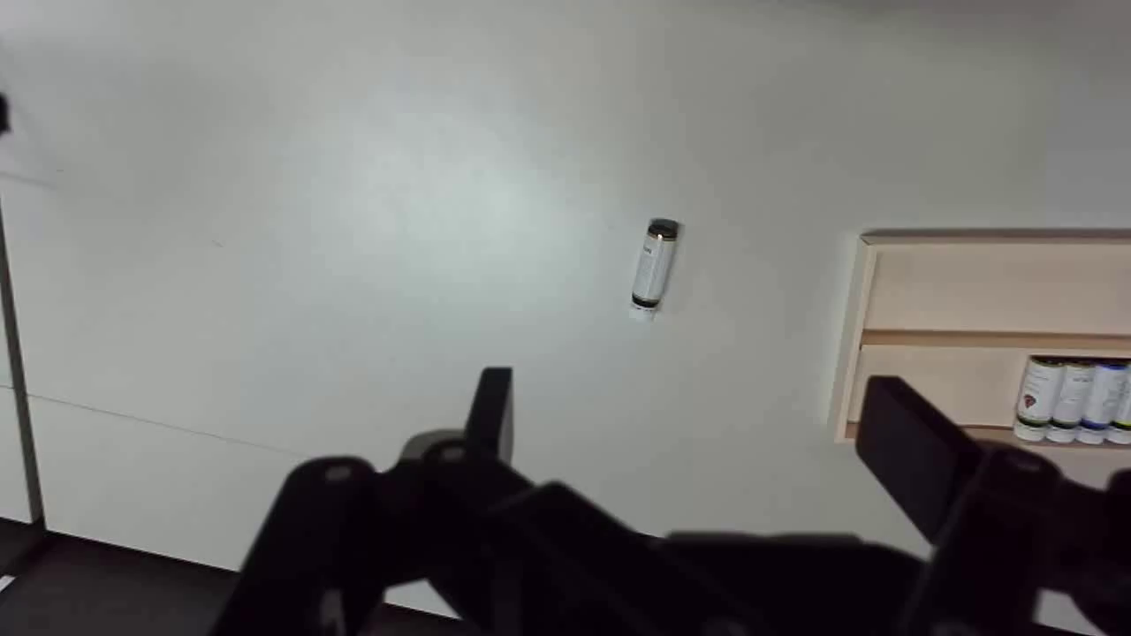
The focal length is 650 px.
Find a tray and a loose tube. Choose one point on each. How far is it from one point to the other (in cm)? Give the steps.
Tray: pixel (989, 291), depth ≈ 53.0 cm
Loose tube: pixel (656, 265), depth ≈ 52.9 cm
Offset across the image ≈ 27.3 cm
Depth offset = 53.0 - 52.9 = 0.1 cm
Total distance = √(offset across the image² + depth offset²) = √(27.3² + 0.1²) = 27.3 cm
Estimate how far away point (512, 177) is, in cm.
51.9
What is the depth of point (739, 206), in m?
0.52
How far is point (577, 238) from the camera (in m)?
0.54
